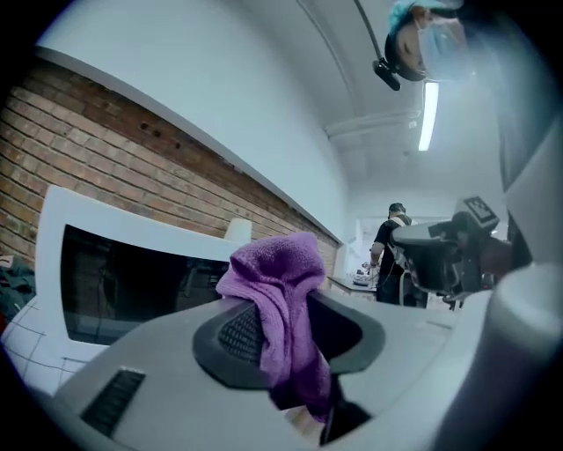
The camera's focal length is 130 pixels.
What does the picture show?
A wide-angle view from a gripper holding a purple cloth, with a white appliance with a dark front, a brick wall and people in the room.
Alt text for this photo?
Gripper view in an indoor workspace
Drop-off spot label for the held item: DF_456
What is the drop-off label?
The drop-off label is DF_456.
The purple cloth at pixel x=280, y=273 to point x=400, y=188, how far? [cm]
353.3 cm
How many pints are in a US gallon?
There are 8 US pints in a US gallon.
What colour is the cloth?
Purple
